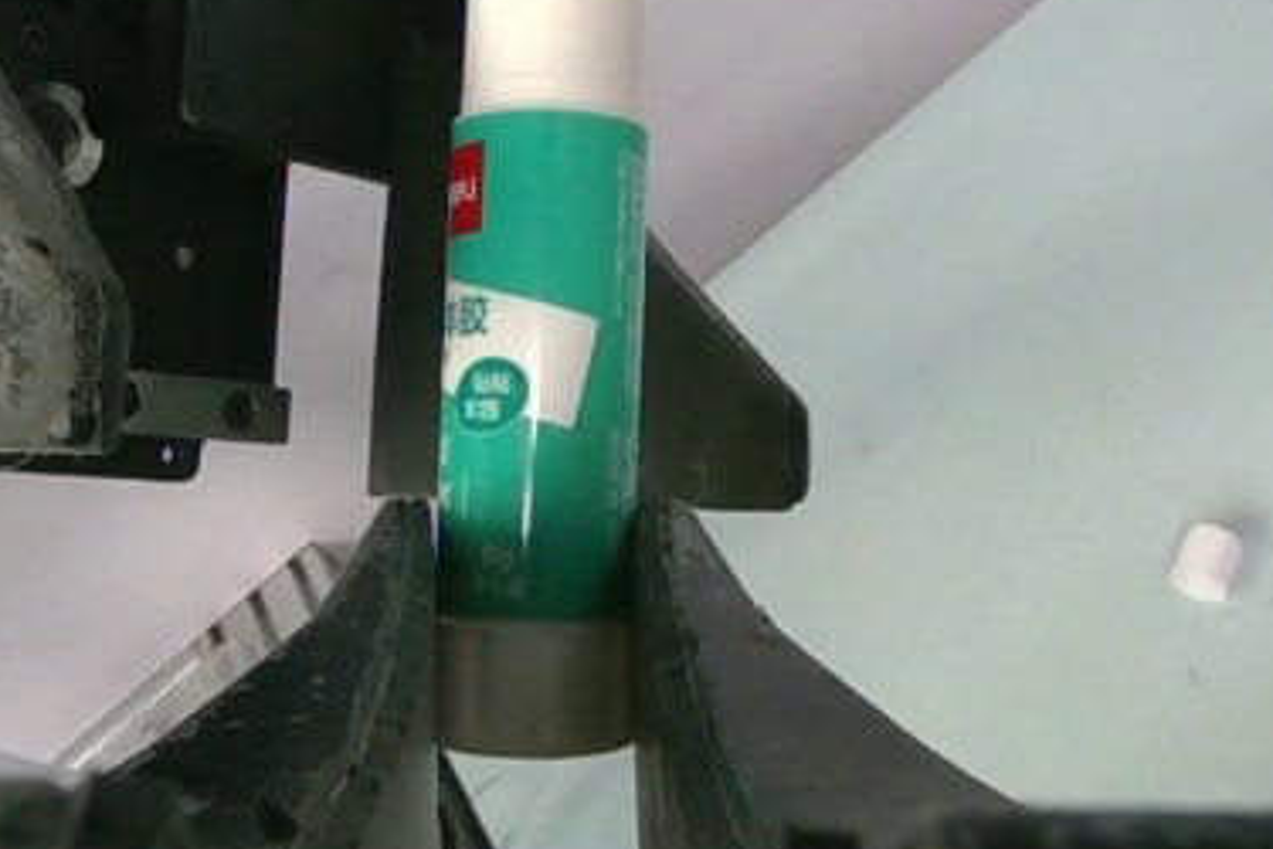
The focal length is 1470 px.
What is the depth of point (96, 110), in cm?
21.0
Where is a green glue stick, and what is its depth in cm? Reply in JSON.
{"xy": [551, 134], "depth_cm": 13.4}
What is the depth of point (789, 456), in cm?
17.2
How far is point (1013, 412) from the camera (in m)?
0.621
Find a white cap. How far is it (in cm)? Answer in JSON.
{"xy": [551, 8], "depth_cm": 13.5}
